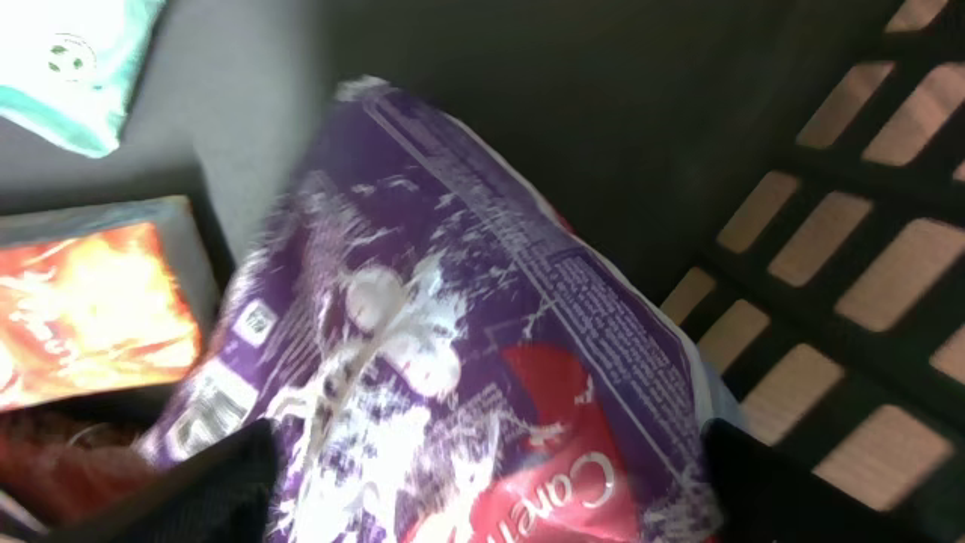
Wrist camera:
Q: From the wrist camera, does the narrow orange-red foil snack packet at (98, 326) show up left or right of the gripper?
A: Left
Q: From the jaws, how far left or right is the pale green packet at (76, 42)? I need it in millimeters. No need to be exact.
A: 98 millimeters left
Q: what's the forward distance to the narrow orange-red foil snack packet at (98, 326) from the fingertips along the approach axis
I need it in millimeters. No need to be exact.
A: 44 millimeters
Q: How much further along its pointing direction must the tool tip go to reach the level of the pale green packet at (76, 42)? I need it in millimeters. No need to be exact.
A: 58 millimeters
